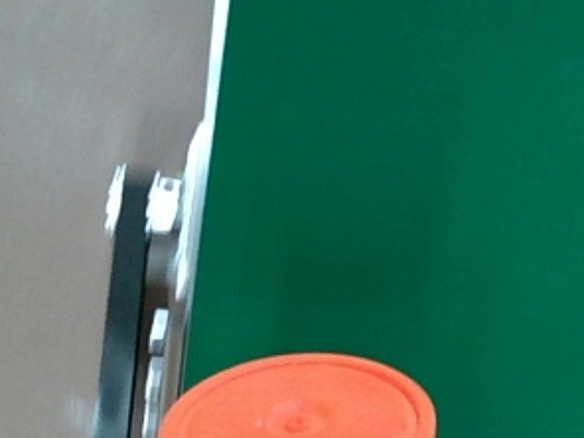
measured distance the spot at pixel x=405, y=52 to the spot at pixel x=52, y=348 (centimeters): 17
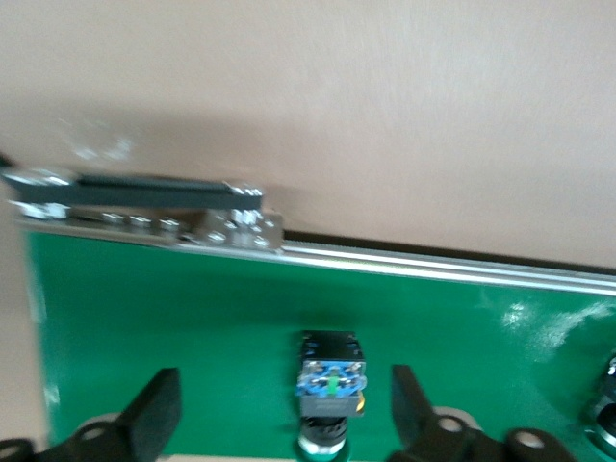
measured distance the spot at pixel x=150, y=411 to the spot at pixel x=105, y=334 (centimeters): 11
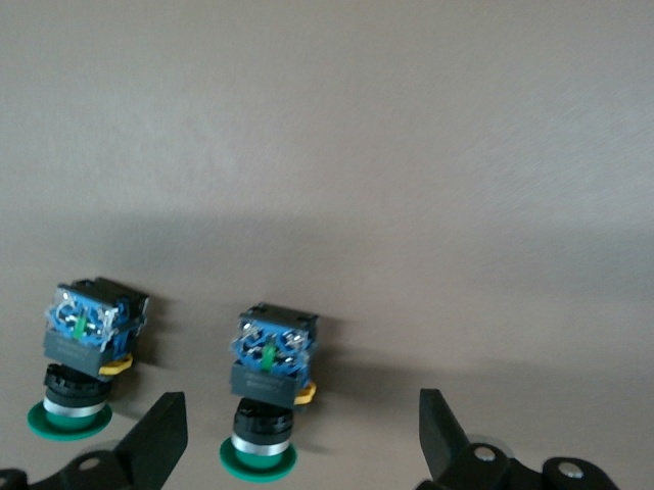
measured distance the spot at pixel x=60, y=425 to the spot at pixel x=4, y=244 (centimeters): 11
